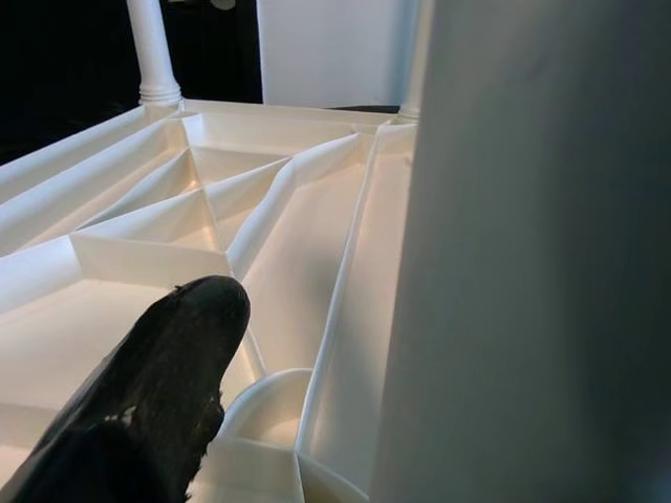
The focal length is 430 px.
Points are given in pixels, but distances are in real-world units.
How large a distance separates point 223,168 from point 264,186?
0.160 ft

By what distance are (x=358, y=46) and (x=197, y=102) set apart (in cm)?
26.6

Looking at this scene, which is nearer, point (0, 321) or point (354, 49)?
point (0, 321)

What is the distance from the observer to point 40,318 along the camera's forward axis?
24.6 cm

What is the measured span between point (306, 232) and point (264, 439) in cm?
18.5

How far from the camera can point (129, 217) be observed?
0.286 m

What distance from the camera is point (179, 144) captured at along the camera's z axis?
0.470 m

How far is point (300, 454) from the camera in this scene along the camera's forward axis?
14.3 cm

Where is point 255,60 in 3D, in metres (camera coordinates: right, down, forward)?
(-0.124, -0.284, 0.664)

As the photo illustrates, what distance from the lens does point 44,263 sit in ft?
0.849

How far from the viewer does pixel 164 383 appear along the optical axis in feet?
0.212

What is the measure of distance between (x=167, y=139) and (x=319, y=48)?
0.996ft

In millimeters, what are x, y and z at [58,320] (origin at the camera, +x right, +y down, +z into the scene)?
(-160, 46, 244)

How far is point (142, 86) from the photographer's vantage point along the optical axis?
0.520 meters

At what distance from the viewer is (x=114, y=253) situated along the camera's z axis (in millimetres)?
268

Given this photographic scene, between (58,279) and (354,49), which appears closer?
(58,279)

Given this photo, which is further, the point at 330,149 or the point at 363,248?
the point at 330,149
